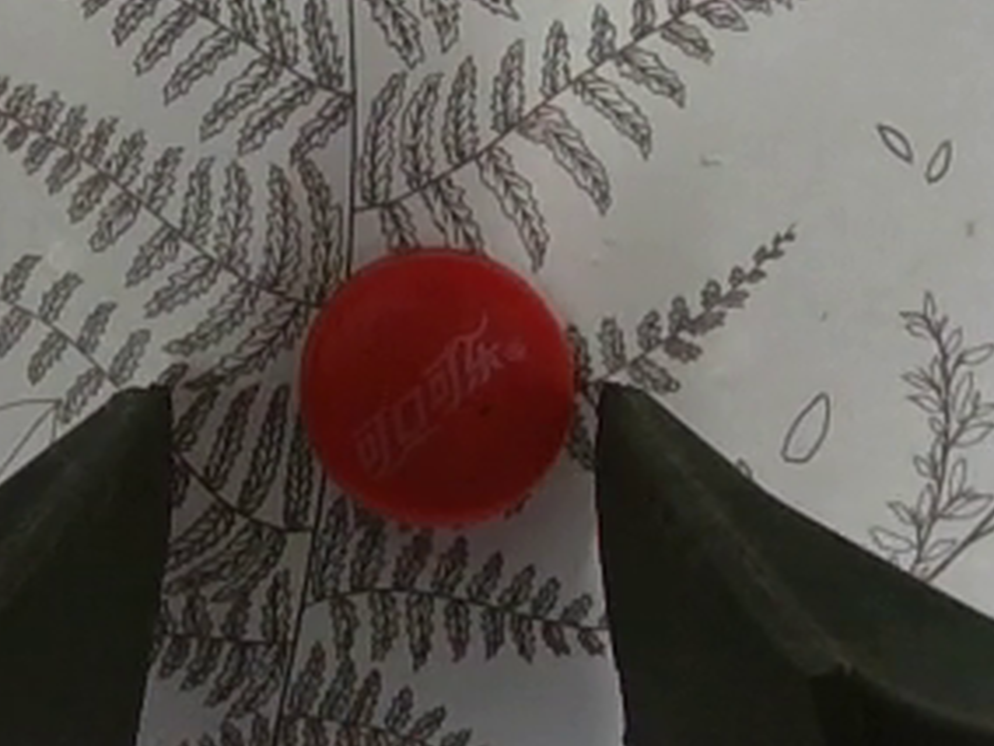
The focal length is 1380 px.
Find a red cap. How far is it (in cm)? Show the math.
Position in the image: (435, 369)
Edges: (313, 326), (557, 448)
Size in the image = √((557 - 313)² + (448 - 326)²) = 273 px
True size ≈ 2.9 cm
Depth = focal length · true size / size in the image = 1380 · 2.9 / 273 = 14.7 cm
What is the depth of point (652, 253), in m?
0.16
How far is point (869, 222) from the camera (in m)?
0.16
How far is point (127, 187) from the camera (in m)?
0.16
